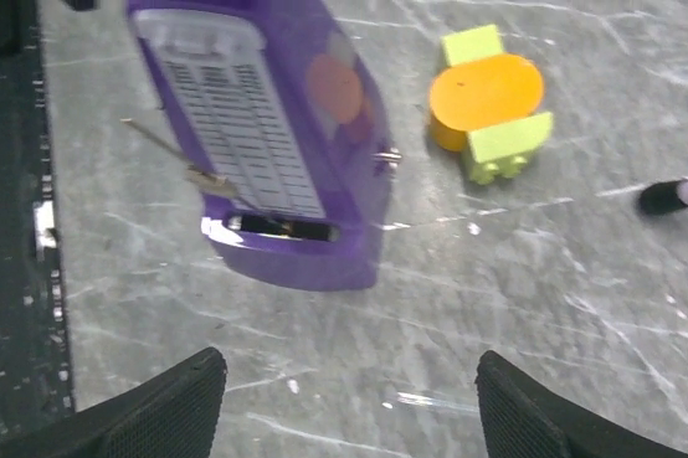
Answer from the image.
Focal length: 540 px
Working left-to-right across the frame, which of the orange-and-yellow-green block at pixel <487, 89> and the purple wedge metronome at pixel <263, 83> gets handled last, the purple wedge metronome at pixel <263, 83> or the orange-and-yellow-green block at pixel <487, 89>? Return JSON.
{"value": "the orange-and-yellow-green block"}
A hand sweeping in sideways from the right side of the frame would come level with which one first, the orange-and-yellow-green block at pixel <487, 89> or the purple wedge metronome at pixel <263, 83>? Return JSON.
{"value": "the orange-and-yellow-green block"}
Leaving out the nearer of the purple wedge metronome at pixel <263, 83> and the orange-and-yellow-green block at pixel <487, 89> to the camera, is the purple wedge metronome at pixel <263, 83> the one left? Return JSON.
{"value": "no"}
